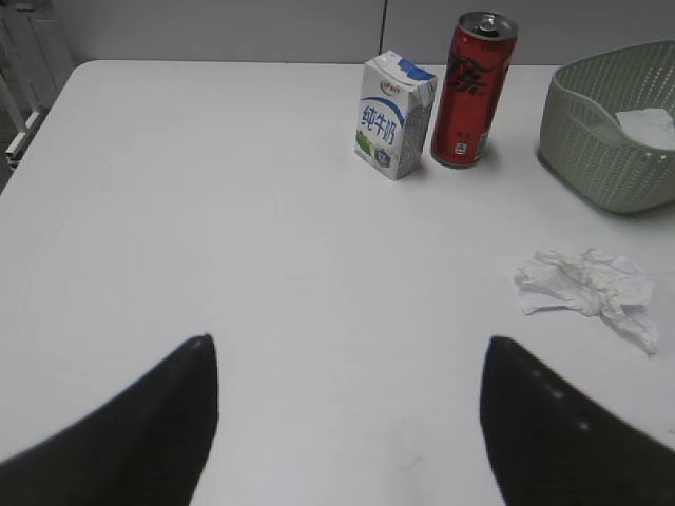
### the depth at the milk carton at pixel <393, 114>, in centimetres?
about 46.4 centimetres

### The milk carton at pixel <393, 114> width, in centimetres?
about 6.8 centimetres

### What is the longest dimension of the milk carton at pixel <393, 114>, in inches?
about 4.4 inches

